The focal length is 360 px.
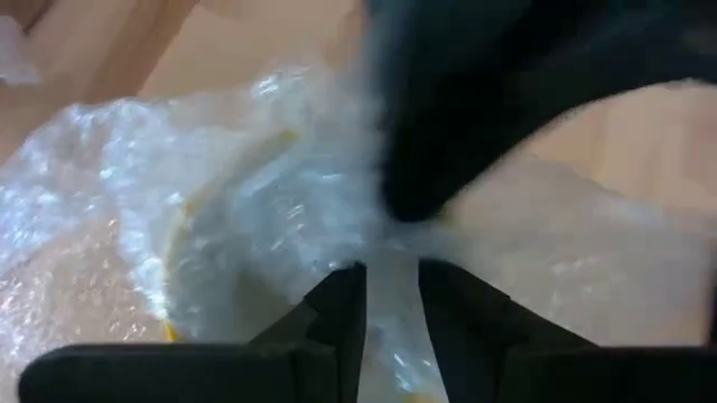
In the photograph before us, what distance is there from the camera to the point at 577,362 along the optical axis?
0.041m

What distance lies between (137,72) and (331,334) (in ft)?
0.726

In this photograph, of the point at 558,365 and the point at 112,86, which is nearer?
the point at 558,365

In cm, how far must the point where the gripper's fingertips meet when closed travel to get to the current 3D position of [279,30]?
19.3

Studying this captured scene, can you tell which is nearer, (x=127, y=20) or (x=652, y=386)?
(x=652, y=386)

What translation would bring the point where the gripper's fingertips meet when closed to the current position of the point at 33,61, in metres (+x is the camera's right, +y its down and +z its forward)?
(-0.194, -0.100, 0.092)

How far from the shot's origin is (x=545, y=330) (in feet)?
0.201

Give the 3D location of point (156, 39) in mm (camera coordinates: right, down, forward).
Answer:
(-124, -100, 217)

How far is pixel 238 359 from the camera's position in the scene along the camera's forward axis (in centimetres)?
3.4

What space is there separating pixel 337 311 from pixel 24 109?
0.232m

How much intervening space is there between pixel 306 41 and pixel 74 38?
134 mm

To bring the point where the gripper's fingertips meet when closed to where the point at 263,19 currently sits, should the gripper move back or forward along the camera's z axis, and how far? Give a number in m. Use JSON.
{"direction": "forward", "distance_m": 0.124}

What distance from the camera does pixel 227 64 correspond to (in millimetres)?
223

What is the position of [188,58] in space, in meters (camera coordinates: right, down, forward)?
(-0.105, -0.089, 0.219)

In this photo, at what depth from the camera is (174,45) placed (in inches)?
8.61

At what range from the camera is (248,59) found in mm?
226

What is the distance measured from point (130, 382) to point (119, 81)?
0.228 meters

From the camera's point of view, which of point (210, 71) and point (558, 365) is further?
point (210, 71)

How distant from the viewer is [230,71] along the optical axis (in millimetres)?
223

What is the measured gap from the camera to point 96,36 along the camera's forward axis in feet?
0.691

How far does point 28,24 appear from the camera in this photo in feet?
0.665

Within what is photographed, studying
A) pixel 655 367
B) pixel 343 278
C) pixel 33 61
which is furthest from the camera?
pixel 33 61

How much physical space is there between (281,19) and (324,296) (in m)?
0.218

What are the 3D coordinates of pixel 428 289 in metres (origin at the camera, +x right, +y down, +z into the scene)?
(0.018, 0.022, 0.095)

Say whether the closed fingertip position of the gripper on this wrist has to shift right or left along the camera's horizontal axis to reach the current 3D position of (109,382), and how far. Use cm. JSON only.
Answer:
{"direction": "left", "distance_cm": 3.5}

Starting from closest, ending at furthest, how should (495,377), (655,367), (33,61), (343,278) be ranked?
(655,367)
(495,377)
(343,278)
(33,61)

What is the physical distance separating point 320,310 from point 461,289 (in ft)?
0.103
